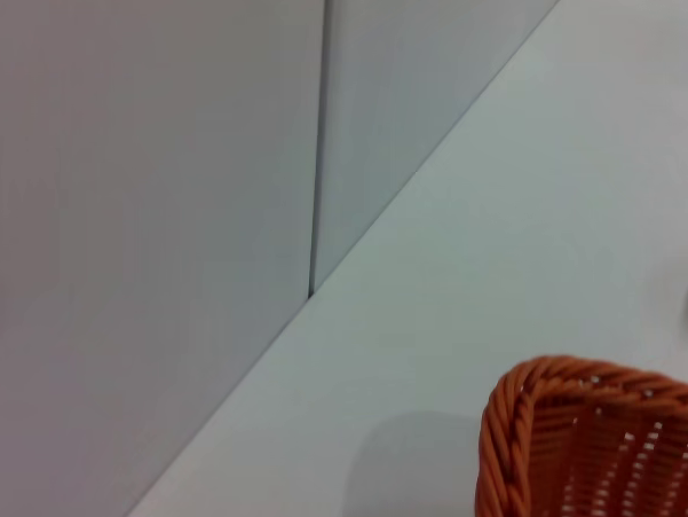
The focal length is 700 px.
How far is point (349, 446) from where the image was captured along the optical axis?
33.8 cm

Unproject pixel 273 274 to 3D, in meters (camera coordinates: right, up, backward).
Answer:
(-0.033, -0.008, -0.327)

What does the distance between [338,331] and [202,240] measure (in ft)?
0.466

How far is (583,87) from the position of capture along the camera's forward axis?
540 mm

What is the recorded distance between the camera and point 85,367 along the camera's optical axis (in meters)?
0.228

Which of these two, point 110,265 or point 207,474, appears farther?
point 207,474

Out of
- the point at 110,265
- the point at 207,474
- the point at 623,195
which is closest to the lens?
the point at 110,265

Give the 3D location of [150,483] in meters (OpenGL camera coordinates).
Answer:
(-0.087, -0.101, -0.313)

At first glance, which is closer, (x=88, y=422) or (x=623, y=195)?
(x=88, y=422)

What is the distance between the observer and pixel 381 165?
1.293 ft

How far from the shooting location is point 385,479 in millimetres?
329

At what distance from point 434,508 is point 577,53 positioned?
1.316 ft

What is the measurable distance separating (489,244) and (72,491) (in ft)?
0.893

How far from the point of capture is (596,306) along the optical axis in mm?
402

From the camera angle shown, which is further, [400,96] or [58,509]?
[400,96]

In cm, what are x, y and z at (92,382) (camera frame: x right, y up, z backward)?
(-8.5, -4.2, -23.5)

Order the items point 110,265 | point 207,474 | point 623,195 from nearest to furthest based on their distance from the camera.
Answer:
point 110,265 → point 207,474 → point 623,195

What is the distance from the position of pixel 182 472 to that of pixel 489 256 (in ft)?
0.706

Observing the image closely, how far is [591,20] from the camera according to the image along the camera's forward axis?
603 mm

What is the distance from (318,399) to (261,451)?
0.128ft

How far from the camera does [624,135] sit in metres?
0.505

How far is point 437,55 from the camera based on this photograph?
0.395 m

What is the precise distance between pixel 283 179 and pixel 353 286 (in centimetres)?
12.4
